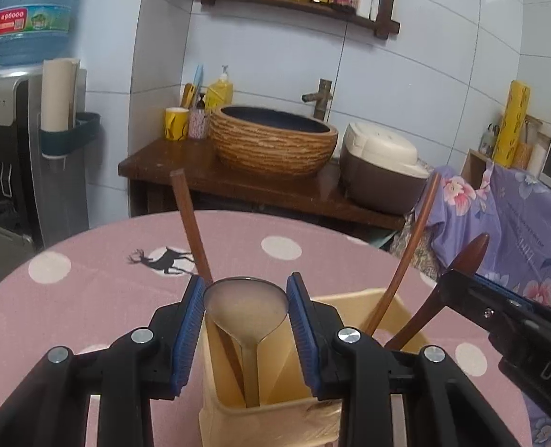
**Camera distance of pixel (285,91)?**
About 1014 millimetres from the camera.

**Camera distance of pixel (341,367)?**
About 72 millimetres from the camera.

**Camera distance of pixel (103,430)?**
About 41 millimetres from the camera.

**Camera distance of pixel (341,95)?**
About 1016 millimetres from the camera.

